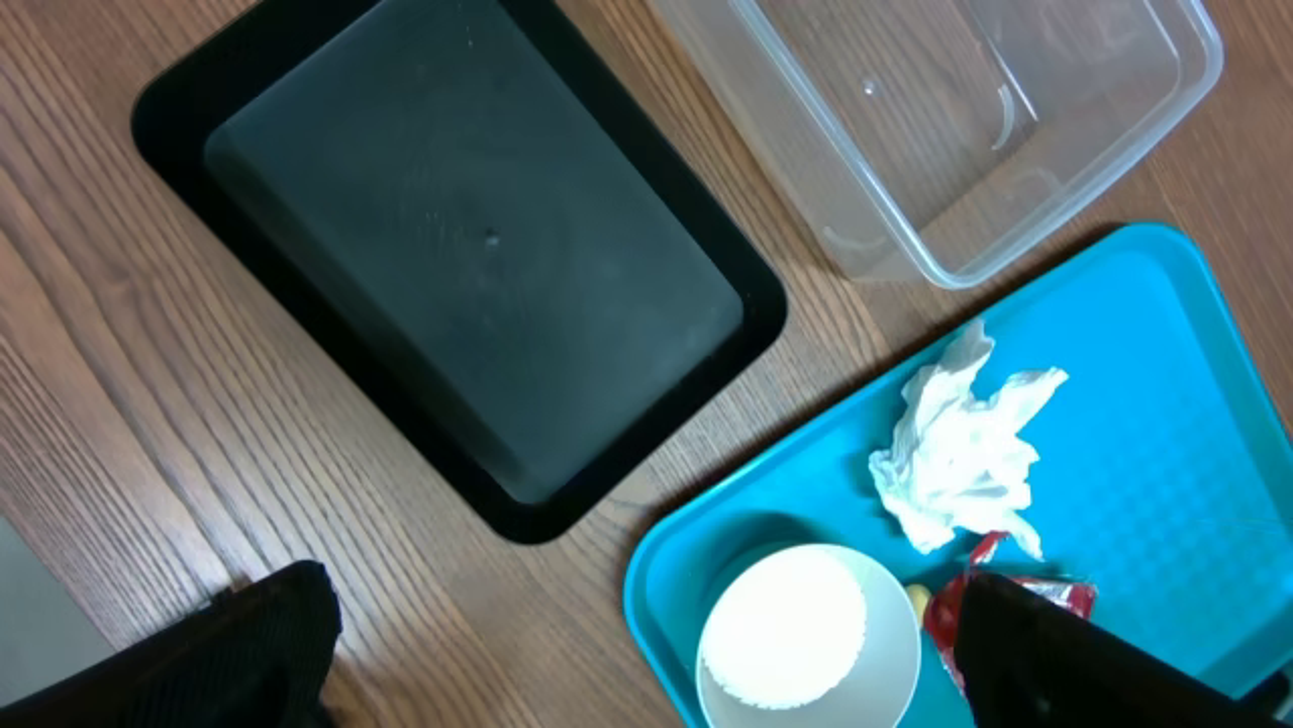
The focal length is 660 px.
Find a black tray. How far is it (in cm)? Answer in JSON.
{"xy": [411, 150], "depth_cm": 33.6}
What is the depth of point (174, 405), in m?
0.321
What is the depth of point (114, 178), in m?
0.314
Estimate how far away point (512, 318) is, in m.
0.347
